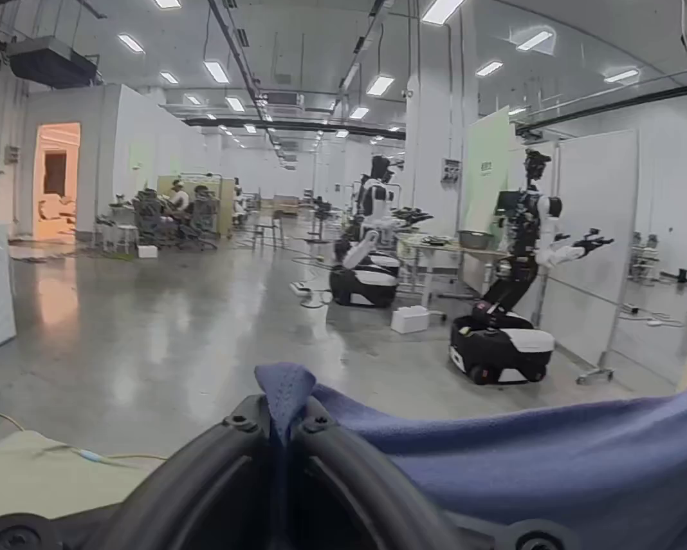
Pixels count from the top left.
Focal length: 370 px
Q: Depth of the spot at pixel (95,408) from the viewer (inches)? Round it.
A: 58 inches from the camera.
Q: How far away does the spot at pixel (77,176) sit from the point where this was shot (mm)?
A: Approximately 5441 millimeters.
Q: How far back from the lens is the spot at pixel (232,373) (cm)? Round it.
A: Roughly 219 centimeters.
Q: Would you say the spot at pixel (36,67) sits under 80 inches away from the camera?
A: no
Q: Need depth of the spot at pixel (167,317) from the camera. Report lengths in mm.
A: Roughly 2921 millimeters.
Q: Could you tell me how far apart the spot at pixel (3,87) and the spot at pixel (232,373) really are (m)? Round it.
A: Best guess: 7.11 meters.
